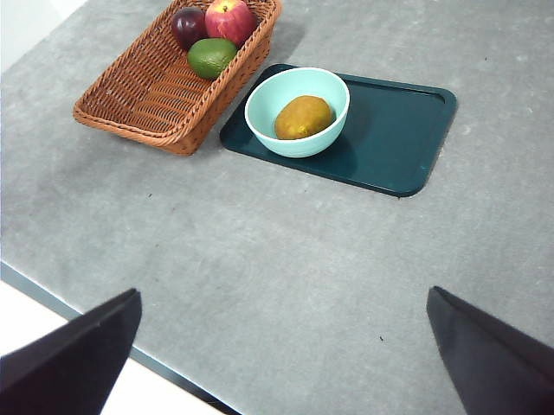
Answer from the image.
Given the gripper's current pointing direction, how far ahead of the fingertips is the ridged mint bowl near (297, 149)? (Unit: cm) approx. 31.3 centimetres
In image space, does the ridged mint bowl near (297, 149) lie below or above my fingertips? above
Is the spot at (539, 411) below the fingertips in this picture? yes
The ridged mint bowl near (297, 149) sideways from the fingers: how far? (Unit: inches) 0.6 inches to the right
